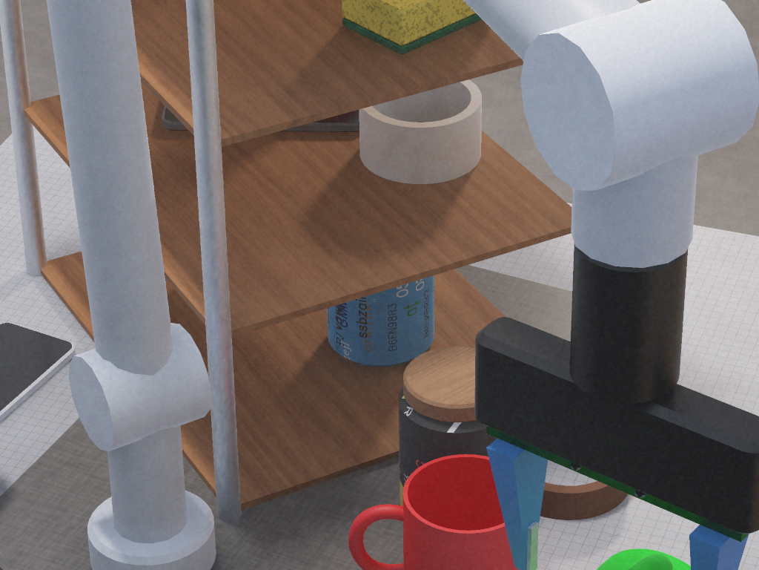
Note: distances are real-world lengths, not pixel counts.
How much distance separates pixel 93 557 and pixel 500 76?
213.8 centimetres

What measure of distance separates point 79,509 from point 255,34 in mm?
360

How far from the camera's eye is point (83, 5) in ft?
4.798

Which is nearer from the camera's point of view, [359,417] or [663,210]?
[663,210]

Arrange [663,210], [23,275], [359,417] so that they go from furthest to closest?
[23,275] → [359,417] → [663,210]

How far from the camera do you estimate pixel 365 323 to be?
6.064ft

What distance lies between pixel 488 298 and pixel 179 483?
1.336 ft

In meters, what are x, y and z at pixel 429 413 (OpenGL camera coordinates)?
(0.034, -0.087, -1.656)

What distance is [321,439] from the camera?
5.906ft

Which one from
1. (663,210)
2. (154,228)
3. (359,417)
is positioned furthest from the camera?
(359,417)

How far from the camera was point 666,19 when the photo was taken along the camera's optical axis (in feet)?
3.200

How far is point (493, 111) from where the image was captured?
11.879 feet

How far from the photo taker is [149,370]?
1.583 m

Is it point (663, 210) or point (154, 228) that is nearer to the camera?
point (663, 210)

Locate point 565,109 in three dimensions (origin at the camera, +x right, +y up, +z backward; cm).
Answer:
(7.4, 7.0, -98.0)

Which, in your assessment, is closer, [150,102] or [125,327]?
[125,327]

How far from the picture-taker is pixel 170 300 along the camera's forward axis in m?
1.956

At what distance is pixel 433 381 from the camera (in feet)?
5.483

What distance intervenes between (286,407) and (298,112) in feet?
1.012

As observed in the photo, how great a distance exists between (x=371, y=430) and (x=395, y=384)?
0.061 meters

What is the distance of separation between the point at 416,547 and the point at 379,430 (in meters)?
0.214

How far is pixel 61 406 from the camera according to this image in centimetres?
184.9

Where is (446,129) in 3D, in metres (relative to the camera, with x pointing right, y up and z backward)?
(0.049, 0.114, -1.793)
